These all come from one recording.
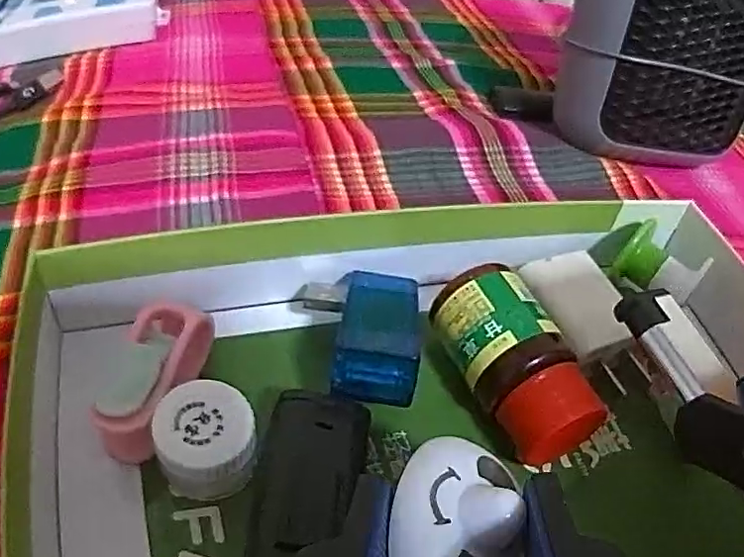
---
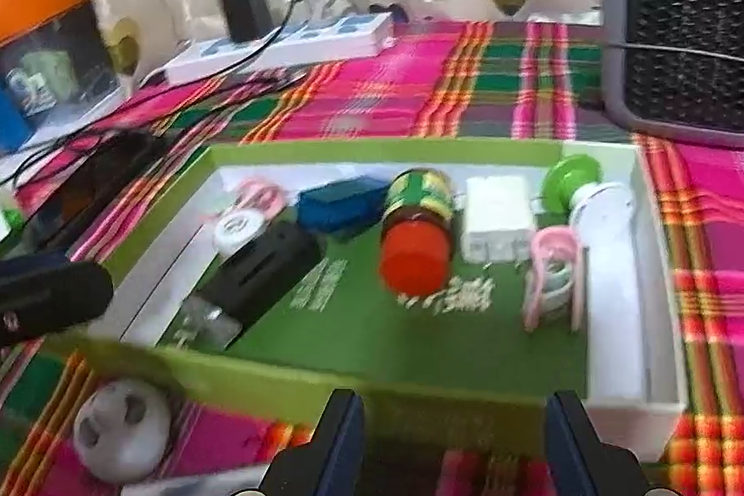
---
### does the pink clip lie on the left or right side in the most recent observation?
right

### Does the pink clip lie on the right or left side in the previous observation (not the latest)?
left

